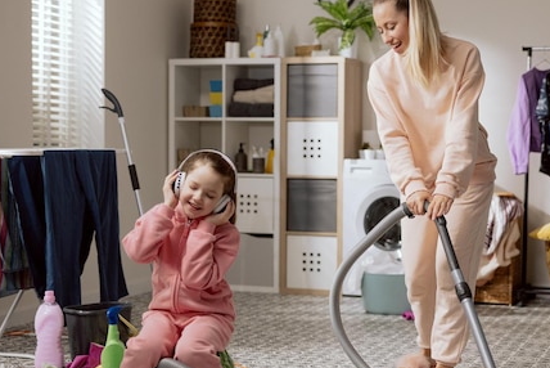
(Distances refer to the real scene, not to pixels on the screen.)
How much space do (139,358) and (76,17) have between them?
3228 millimetres

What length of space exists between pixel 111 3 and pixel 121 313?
2.44m

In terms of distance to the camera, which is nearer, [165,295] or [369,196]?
[165,295]

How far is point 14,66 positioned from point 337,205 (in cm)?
212

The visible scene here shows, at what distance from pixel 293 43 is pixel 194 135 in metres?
0.87

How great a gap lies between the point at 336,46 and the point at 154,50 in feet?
3.72

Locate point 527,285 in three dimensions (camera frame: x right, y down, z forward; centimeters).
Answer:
(152, 61, 611)

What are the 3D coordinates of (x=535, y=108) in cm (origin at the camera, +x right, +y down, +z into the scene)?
(150, -43, 587)

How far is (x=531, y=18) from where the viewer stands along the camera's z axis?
608 centimetres

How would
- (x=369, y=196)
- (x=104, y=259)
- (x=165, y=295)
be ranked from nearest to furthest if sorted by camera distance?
(x=165, y=295), (x=104, y=259), (x=369, y=196)

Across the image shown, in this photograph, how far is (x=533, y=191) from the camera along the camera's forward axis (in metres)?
6.13

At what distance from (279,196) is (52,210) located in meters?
2.40

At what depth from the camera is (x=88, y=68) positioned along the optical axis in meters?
5.64

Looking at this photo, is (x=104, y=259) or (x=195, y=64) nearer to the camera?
(x=104, y=259)

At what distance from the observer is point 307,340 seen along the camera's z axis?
4.55 m

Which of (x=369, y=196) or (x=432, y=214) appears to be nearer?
(x=432, y=214)

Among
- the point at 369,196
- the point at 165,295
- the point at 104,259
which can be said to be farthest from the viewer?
the point at 369,196

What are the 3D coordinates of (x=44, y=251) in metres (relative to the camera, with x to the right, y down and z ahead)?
(-0.93, 0.27, 4.14)

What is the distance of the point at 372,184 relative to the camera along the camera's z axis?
5.87m

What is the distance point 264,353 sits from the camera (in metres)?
4.21

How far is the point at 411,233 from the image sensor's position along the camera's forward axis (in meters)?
3.54

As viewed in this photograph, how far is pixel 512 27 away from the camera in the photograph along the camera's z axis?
20.0ft

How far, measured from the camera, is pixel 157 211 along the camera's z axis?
299cm
